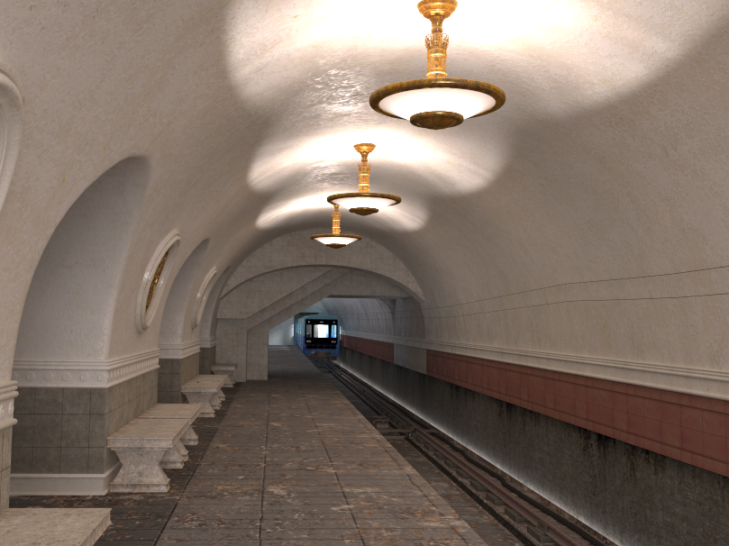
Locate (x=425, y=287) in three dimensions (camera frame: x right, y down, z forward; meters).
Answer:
(1.50, 0.36, 19.77)

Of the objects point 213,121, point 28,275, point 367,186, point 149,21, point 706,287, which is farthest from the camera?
point 367,186

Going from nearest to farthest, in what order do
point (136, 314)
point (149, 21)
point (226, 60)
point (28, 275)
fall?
point (149, 21) < point (28, 275) < point (226, 60) < point (136, 314)

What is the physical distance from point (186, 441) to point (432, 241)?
7.43 meters

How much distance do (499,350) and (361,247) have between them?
22.2ft

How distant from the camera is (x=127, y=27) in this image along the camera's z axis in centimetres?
408

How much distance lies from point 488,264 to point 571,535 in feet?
16.2

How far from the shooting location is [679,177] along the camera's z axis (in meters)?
7.02

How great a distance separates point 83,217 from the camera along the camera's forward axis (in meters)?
6.96

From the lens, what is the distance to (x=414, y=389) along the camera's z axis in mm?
23460

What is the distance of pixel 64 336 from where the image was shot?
7.32 metres

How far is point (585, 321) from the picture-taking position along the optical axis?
10416 millimetres

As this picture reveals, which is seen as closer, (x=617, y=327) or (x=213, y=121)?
(x=213, y=121)

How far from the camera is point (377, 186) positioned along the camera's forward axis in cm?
1382

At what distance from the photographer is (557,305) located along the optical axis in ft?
37.1

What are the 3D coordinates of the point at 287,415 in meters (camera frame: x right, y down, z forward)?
(-1.33, 2.46, 13.80)

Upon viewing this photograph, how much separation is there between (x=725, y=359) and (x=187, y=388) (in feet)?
28.6

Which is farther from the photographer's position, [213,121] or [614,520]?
[614,520]

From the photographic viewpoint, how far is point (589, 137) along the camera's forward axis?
7.73 meters

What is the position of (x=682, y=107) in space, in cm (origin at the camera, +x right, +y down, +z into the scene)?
(245, -128, 625)

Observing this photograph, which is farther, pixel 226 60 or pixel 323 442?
pixel 323 442

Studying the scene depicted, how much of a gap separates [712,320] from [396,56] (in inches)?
147

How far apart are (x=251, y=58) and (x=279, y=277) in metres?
15.1
